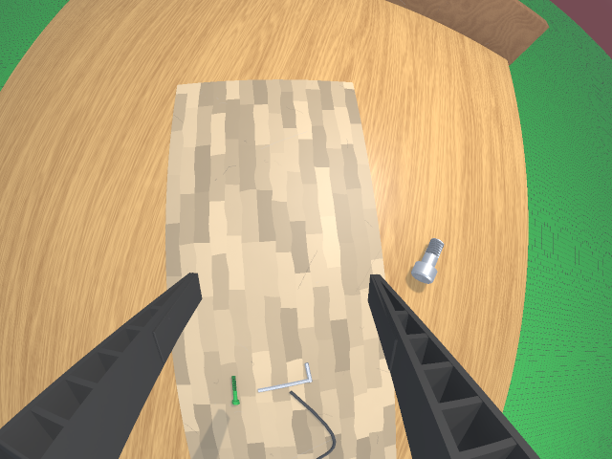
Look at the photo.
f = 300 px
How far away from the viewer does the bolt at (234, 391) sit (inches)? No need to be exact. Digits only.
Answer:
9
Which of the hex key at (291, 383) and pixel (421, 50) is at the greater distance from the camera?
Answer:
pixel (421, 50)
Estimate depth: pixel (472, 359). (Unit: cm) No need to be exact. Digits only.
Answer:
29
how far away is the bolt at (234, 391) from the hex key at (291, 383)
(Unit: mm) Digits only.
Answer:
52
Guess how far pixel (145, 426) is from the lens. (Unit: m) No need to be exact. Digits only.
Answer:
0.22
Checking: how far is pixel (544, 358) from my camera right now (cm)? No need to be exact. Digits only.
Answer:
115
